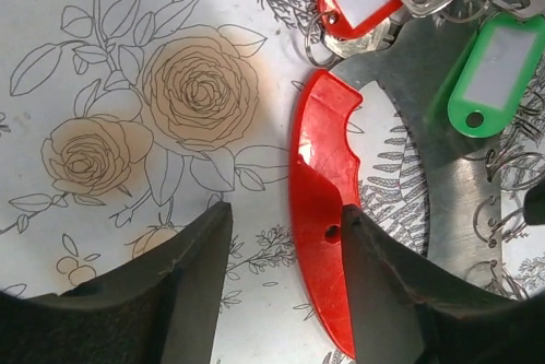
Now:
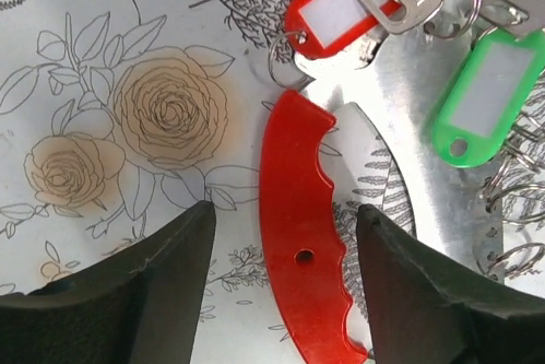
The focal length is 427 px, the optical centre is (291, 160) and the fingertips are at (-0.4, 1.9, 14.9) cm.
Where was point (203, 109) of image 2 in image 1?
[235, 89]
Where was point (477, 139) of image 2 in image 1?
[492, 111]
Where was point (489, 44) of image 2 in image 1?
[494, 27]
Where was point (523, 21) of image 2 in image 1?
[526, 6]
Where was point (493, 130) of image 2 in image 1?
[505, 103]
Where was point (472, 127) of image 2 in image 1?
[486, 100]
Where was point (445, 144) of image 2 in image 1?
[461, 117]
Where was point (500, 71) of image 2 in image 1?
[507, 51]
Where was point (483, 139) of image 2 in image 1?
[497, 110]
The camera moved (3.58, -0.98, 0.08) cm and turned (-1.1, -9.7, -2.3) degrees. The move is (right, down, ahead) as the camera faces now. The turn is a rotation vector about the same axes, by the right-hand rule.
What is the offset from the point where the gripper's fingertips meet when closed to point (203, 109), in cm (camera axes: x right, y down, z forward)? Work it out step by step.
In image 1: (235, 89)
Lens distortion: small
Corrected for the turn = (235, 89) rotated by (1.1, 9.7, 2.3) degrees = (311, 80)
Parallax in x = 311 − 203 = 108 px
Pixels from centre = 311 − 291 = 20 px
Depth = (focal length × move right − pixels from centre × move ahead) / parallax = (427 × 3.58 − 20 × 0.08) / 108 = (1528.66 − 1.6) / 108 = 1527.06 / 108 = 14.1 cm
Right of the camera = (x − centre x) × depth / focal length = (203 − 291) × 14.1 / 427 = -2.9 cm
Down from the camera = (y − centre y) × depth / focal length = (109 − 160) × 14.1 / 427 = -1.7 cm
From the fingertips = (right, down, depth) − fingertips = (-2.9, -1.7, 14.1) − (-0.4, 1.9, 14.9) = (-2.5, -3.6, -0.8) cm
Would closing now pinch that exact spot? no
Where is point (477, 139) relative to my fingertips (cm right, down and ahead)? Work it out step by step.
In image 1: (492, 111)
Lens distortion: small
Corrected for the turn = (492, 111) rotated by (1.1, 9.7, 2.3) degrees = (592, 108)
Parallax in x = 592 − 477 = 115 px
Pixels from centre = 592 − 291 = 301 px
Depth = (focal length × move right − pixels from centre × move ahead) / parallax = (427 × 3.58 − 301 × 0.08) / 115 = (1528.66 − 24.08) / 115 = 1504.58 / 115 = 13.1 cm
Right of the camera = (x − centre x) × depth / focal length = (477 − 291) × 13.1 / 427 = 5.7 cm
Down from the camera = (y − centre y) × depth / focal length = (139 − 160) × 13.1 / 427 = -0.6 cm
From the fingertips = (right, down, depth) − fingertips = (5.7, -0.6, 13.1) − (-0.4, 1.9, 14.9) = (6.1, -2.5, -1.8) cm
Would closing now pinch that exact spot? no
